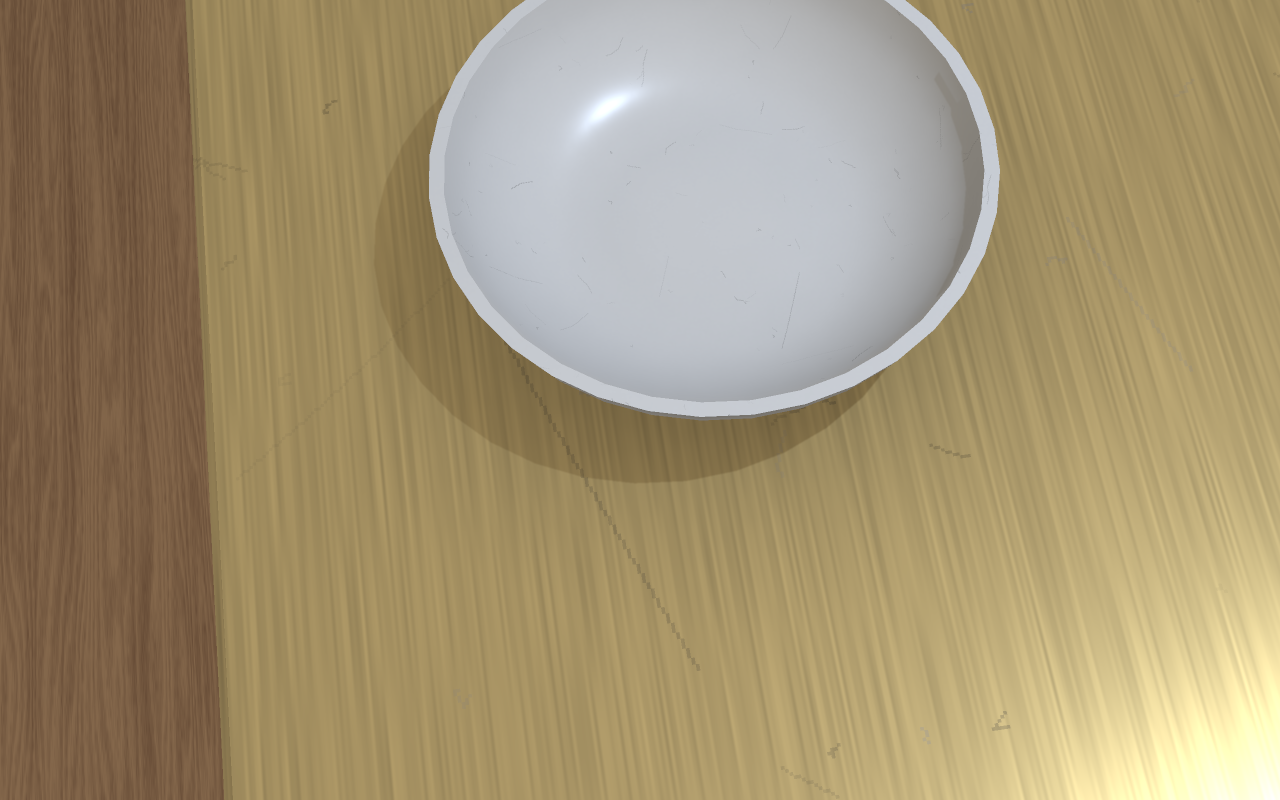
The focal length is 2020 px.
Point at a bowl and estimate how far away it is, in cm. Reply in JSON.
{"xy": [713, 195], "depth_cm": 41.8}
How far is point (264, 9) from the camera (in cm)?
44.9
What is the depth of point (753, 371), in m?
0.40
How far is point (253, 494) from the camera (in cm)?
39.5
